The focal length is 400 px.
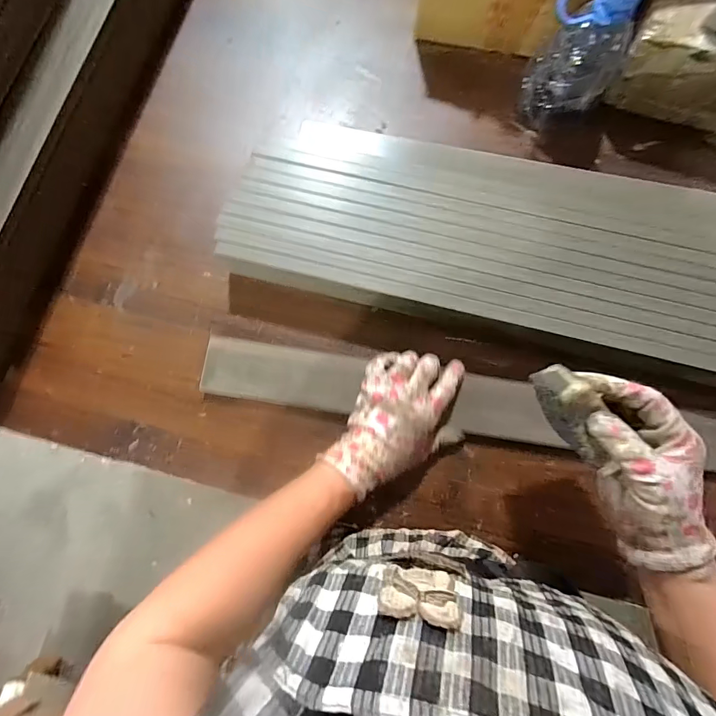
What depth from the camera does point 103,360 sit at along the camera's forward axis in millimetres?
454

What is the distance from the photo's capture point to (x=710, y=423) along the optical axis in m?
0.492

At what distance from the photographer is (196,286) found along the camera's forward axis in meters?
0.468

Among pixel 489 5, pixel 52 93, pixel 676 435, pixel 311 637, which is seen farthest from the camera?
pixel 489 5

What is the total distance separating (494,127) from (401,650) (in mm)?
563

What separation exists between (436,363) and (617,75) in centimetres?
39.8

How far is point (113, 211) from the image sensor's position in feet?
1.562

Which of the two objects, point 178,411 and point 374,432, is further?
point 178,411

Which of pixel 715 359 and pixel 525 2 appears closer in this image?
pixel 715 359

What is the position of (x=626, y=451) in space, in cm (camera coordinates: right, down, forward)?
(18.4, 6.3, 29.0)

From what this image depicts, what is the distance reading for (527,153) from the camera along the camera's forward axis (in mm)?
506

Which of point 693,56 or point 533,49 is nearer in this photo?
point 693,56

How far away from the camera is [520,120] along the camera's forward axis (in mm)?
514

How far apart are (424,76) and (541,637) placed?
1.946 ft

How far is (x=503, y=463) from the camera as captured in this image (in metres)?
0.449

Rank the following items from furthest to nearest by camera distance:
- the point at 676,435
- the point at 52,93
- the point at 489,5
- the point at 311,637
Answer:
the point at 489,5 → the point at 52,93 → the point at 676,435 → the point at 311,637

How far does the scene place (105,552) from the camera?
3.905ft

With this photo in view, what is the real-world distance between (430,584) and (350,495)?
145 mm

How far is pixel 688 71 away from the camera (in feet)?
1.443

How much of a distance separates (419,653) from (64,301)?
1.667 feet

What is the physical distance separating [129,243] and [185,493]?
3.103ft

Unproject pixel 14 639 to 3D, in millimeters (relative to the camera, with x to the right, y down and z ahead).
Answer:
(-997, 809, 1134)

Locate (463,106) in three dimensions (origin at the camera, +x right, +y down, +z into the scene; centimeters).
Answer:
(13.6, -33.2, 51.6)
